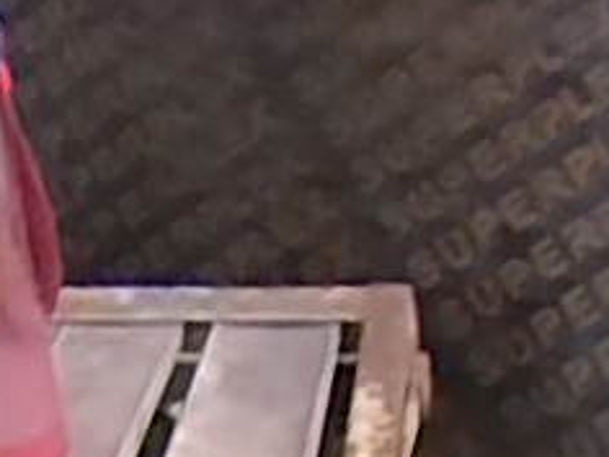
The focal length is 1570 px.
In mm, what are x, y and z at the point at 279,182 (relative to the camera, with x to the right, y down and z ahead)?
(-21, -40, 1341)

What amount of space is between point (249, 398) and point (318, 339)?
0.061m

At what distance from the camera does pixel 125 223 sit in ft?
4.513

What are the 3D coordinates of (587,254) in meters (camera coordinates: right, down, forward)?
(0.237, 0.021, 1.318)

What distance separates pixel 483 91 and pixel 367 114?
0.099 meters

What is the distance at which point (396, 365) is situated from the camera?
0.704 metres

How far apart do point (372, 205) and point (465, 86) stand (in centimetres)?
12.6

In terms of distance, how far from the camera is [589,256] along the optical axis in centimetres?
131.9

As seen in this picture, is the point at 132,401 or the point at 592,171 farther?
the point at 592,171

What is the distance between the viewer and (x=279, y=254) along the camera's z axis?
1365 millimetres

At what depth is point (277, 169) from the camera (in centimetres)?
133.9

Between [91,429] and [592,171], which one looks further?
[592,171]

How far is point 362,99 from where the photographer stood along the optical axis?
4.313 feet

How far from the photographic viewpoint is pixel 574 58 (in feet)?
4.335

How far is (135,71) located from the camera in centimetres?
142.6

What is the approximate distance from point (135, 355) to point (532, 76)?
688mm

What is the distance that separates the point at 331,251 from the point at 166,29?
24.3 cm

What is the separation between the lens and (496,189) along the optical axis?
4.347 feet

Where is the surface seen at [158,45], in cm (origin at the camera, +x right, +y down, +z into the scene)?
(-13.0, -16.3, 139.0)

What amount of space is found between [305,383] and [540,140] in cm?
67.9

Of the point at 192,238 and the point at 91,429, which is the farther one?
the point at 192,238
